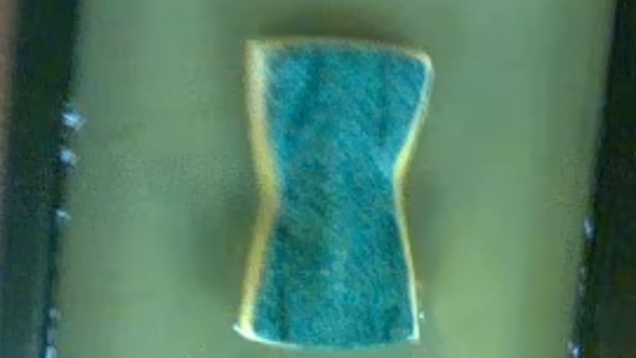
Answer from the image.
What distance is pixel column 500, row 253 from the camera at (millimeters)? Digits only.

259

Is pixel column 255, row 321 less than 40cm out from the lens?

yep

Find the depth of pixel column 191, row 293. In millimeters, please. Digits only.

256

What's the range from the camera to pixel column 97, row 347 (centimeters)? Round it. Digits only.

26

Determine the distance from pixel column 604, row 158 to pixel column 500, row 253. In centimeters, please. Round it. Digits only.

5

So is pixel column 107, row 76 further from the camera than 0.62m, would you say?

nope

